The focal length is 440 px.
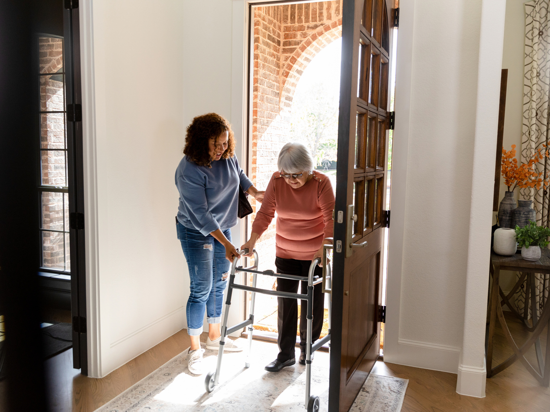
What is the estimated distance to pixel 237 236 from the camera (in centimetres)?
322

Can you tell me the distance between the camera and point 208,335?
324 centimetres

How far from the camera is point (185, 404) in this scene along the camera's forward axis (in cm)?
236

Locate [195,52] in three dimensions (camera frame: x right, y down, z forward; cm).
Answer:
(-59, -114, 324)

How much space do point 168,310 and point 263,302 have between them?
129cm

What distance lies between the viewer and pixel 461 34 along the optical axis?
103 inches

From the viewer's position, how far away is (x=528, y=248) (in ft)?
8.61

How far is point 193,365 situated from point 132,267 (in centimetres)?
74

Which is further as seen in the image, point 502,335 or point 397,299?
point 502,335

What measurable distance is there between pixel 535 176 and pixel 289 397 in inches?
95.1

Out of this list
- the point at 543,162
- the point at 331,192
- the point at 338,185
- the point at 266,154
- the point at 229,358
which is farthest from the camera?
the point at 266,154

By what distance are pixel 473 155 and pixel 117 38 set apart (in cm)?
222

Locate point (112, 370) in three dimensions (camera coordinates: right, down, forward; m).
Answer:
(-1.00, 1.01, 2.67)

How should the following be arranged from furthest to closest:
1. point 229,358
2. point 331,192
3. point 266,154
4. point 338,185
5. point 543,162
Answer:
point 266,154
point 543,162
point 229,358
point 331,192
point 338,185

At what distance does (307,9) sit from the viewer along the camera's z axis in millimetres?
4810

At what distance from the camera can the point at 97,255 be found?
2515mm

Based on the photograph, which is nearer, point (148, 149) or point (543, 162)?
point (148, 149)

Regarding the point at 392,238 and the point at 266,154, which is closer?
the point at 392,238

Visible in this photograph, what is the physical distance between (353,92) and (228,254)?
3.92 ft

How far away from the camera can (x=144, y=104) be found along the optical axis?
2.87 meters

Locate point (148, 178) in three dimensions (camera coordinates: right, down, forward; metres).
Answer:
(-0.86, -0.19, 2.96)

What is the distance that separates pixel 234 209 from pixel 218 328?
2.81 feet

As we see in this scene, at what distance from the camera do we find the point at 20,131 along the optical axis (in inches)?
12.3
